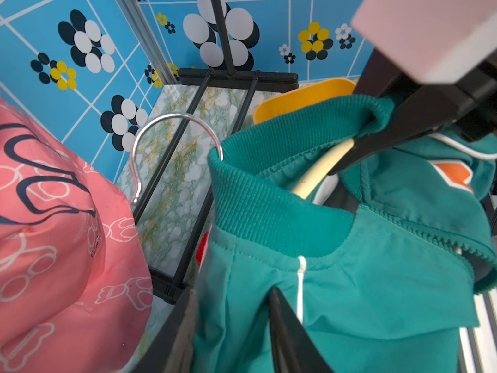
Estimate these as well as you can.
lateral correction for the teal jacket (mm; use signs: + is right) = 98
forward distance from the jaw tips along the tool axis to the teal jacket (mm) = 26
